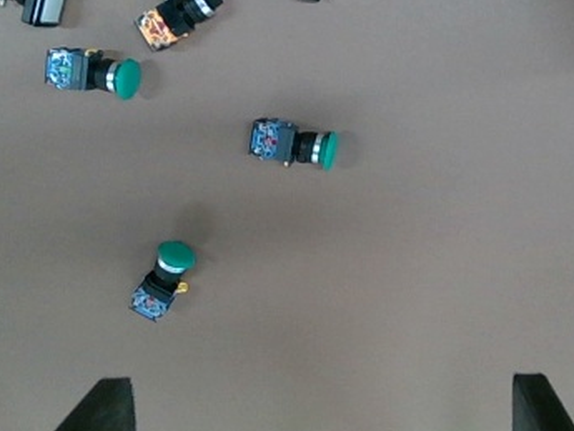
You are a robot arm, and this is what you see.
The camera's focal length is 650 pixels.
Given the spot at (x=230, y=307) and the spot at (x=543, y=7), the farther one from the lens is the spot at (x=230, y=307).
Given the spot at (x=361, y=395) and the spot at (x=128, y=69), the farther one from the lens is the spot at (x=361, y=395).
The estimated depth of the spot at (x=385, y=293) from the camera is 26.3 inches.
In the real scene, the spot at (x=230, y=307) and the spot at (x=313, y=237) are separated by 4.7 inches, point to point.
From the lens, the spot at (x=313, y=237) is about 25.9 inches away.
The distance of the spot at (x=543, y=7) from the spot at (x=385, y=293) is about 12.7 inches.
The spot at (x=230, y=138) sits 25.1 inches from the camera.
